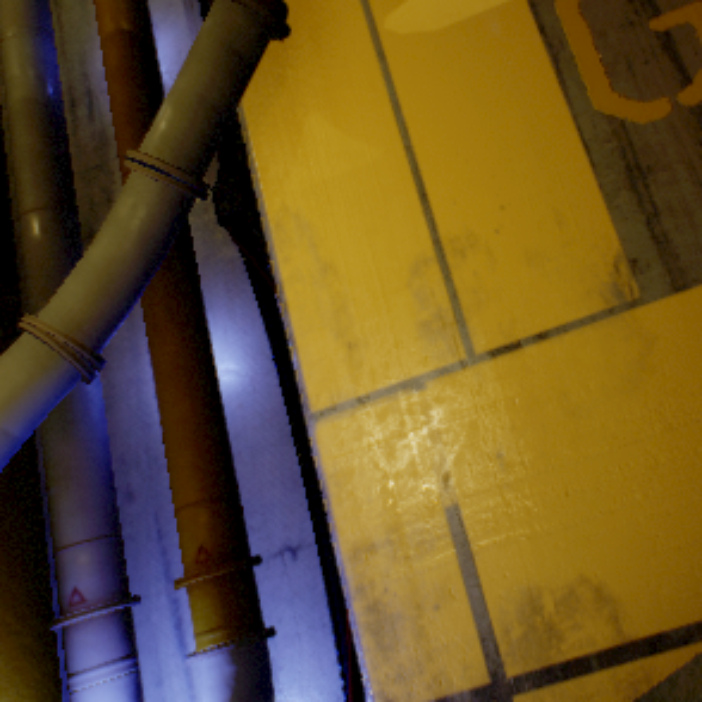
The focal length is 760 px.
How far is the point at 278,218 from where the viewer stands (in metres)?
3.21

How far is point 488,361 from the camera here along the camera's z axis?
2.77 metres

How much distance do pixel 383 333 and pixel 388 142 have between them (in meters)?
0.79

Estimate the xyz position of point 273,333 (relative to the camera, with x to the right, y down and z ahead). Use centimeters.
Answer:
(-32, -10, 356)

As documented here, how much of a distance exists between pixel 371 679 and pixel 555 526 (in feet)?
2.67

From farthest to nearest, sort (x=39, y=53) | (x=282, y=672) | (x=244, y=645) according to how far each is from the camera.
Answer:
1. (x=39, y=53)
2. (x=282, y=672)
3. (x=244, y=645)

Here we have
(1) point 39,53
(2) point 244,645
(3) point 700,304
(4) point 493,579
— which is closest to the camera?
(3) point 700,304

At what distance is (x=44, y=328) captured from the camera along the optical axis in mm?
2899

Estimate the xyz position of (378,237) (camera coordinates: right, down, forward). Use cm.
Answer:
(12, -46, 302)

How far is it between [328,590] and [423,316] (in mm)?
1187

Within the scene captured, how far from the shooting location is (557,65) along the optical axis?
112 inches

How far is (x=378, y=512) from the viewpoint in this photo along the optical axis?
9.37 ft

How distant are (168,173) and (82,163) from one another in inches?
58.7

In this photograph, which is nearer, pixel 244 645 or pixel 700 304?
pixel 700 304

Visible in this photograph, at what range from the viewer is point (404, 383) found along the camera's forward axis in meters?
2.89

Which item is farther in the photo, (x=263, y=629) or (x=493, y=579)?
(x=263, y=629)

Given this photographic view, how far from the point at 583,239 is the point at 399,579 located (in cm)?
137

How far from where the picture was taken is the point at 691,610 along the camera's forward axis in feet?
7.86

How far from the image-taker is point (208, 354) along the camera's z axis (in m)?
3.41

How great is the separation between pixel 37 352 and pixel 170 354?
1.81ft

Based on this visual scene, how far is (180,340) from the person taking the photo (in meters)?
3.36

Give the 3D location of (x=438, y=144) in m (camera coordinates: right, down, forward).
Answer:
(0.35, -0.83, 2.98)
